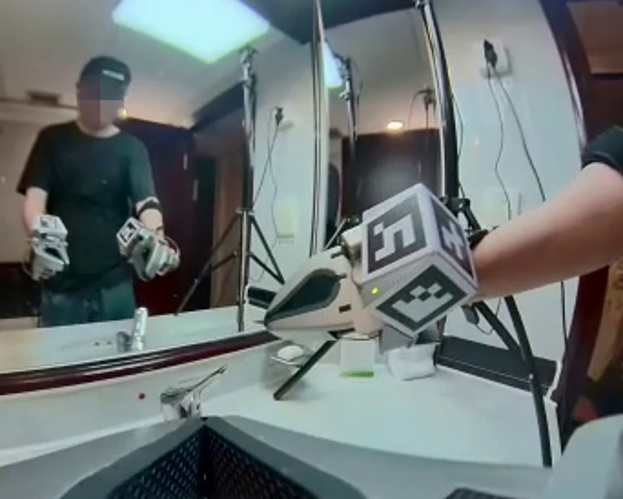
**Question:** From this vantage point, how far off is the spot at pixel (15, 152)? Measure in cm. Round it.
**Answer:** approx. 112 centimeters

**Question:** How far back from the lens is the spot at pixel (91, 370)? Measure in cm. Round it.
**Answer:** approx. 28 centimeters

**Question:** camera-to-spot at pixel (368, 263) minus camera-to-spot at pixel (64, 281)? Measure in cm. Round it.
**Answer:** approx. -46 centimeters

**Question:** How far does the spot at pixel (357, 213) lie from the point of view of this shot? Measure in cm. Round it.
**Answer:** approx. 103 centimeters

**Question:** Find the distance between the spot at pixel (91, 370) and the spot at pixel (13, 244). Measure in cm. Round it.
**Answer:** approx. 192 centimeters

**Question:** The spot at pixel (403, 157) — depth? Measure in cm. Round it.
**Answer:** approx. 101 centimeters

